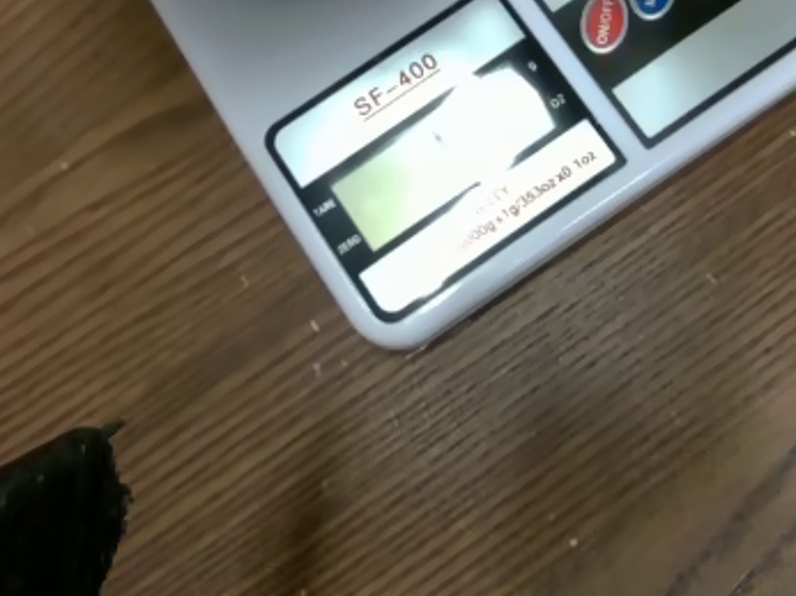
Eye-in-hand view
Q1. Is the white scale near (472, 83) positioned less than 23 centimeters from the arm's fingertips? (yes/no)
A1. yes

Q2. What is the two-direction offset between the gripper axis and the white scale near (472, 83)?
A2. left by 0.3 centimeters, then up by 2.0 centimeters

